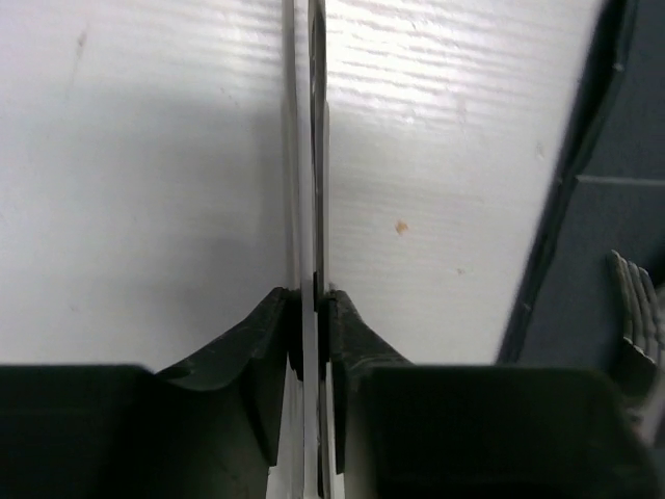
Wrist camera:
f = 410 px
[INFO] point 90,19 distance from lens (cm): 12
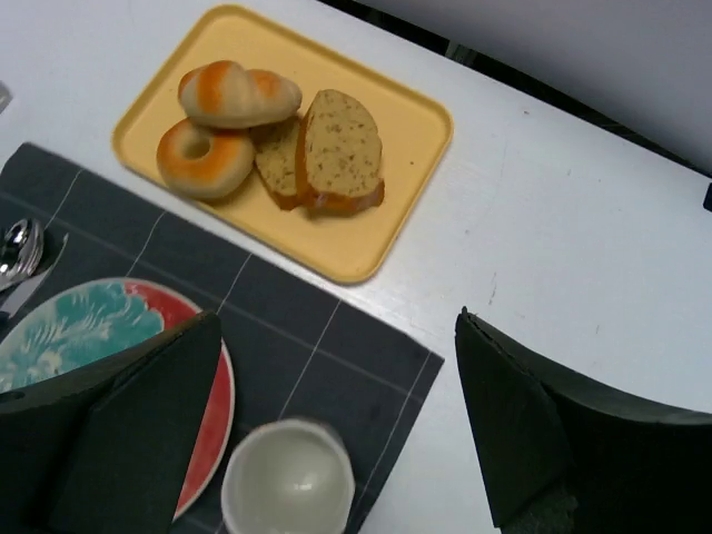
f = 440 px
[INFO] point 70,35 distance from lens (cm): 48
